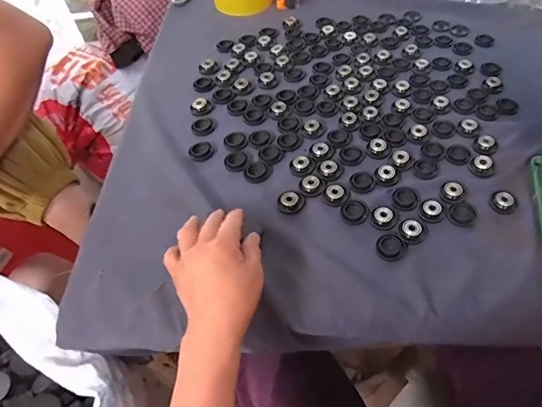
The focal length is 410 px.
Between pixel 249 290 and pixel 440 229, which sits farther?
pixel 440 229

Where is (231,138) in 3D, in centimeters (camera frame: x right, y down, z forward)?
(-5.1, -9.1, 59.0)

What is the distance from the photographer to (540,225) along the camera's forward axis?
0.441 m

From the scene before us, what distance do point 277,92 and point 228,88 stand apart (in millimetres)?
78

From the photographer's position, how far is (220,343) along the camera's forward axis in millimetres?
361

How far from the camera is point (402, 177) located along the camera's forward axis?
0.520 metres

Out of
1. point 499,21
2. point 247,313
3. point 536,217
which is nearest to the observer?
point 247,313

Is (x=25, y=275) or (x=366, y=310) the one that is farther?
(x=25, y=275)

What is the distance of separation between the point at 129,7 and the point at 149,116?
52.7cm

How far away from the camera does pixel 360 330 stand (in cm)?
42.2

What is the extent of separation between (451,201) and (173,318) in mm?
343

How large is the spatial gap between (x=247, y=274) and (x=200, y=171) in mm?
210

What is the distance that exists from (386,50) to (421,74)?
7.5 centimetres

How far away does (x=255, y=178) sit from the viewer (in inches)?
21.57

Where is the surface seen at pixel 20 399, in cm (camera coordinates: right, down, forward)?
(-26.9, 21.5, 51.1)

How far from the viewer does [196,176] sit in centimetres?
56.0

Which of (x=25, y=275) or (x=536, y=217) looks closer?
(x=536, y=217)

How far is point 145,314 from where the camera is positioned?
1.504ft

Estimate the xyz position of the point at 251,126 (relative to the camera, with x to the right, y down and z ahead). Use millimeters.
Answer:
(-25, -113, 612)

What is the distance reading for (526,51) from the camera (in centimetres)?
67.1

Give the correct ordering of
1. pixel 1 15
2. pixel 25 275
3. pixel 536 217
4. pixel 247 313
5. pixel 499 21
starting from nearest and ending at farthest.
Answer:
1. pixel 247 313
2. pixel 536 217
3. pixel 1 15
4. pixel 499 21
5. pixel 25 275

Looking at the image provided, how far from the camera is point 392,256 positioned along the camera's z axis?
452 mm

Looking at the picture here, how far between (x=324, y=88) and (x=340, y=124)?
0.082 m
